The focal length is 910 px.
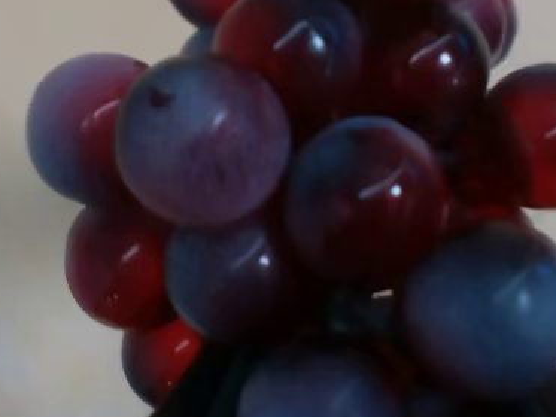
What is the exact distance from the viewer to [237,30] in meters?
0.103

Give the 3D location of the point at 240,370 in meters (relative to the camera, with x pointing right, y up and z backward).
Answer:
(-0.004, -0.018, -0.103)

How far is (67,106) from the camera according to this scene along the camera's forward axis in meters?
0.112

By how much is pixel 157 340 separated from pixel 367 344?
1.37 inches

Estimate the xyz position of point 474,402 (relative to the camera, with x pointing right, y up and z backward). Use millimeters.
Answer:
(21, -21, -96)

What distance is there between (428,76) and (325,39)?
13 millimetres

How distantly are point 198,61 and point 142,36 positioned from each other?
261mm

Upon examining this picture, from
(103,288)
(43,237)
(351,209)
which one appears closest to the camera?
(351,209)

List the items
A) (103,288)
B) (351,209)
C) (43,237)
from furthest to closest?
(43,237)
(103,288)
(351,209)

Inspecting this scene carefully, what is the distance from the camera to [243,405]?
95 mm

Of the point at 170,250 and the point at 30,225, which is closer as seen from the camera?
the point at 170,250

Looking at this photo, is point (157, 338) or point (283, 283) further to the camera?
point (157, 338)

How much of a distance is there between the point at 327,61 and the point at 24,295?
275mm

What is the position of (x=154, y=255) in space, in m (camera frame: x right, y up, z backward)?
(-0.015, -0.006, -0.114)

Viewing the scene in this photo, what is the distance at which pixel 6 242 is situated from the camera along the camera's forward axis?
350 millimetres

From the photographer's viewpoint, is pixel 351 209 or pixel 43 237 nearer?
pixel 351 209

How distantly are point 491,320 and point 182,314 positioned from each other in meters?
0.037

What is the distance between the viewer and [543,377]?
0.289ft

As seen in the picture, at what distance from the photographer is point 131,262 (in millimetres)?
113

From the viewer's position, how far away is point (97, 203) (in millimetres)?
117

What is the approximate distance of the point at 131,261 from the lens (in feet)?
0.371

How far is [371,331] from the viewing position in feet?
0.326
